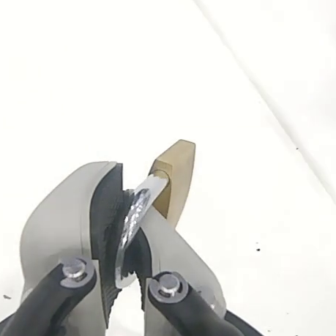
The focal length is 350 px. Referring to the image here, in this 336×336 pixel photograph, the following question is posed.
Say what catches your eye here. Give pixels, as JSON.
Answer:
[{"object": "small brass padlock", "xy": [176, 177]}]

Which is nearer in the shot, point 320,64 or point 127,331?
point 127,331

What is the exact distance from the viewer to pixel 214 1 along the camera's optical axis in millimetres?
257

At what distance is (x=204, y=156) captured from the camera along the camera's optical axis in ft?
0.80

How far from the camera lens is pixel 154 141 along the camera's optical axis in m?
0.24

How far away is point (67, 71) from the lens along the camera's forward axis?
0.770 feet

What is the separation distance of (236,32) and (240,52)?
0.047ft

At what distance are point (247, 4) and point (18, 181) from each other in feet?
0.66

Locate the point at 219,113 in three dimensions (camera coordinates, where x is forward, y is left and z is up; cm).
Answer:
(24.8, -3.5, 3.7)

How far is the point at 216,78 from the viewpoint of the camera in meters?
0.25

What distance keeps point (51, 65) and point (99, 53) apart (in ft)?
0.11

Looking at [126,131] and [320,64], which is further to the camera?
[320,64]

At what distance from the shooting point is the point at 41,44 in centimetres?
23.4

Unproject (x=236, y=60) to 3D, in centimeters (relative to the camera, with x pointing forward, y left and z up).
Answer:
(25.5, -4.7, 7.4)

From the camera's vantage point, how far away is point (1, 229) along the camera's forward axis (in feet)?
0.71

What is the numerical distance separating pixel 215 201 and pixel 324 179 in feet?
0.26

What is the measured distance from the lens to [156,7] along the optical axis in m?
0.25
